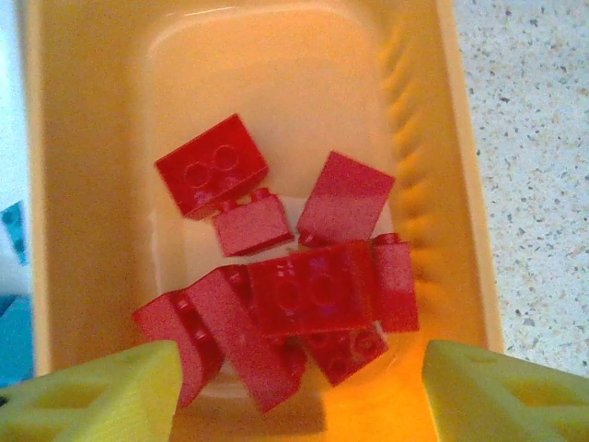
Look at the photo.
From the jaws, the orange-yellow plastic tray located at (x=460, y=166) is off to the right as seen in the photo.
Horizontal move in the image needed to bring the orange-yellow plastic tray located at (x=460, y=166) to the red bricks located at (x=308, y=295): left.
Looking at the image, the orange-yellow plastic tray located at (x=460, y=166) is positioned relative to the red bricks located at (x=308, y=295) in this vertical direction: up.
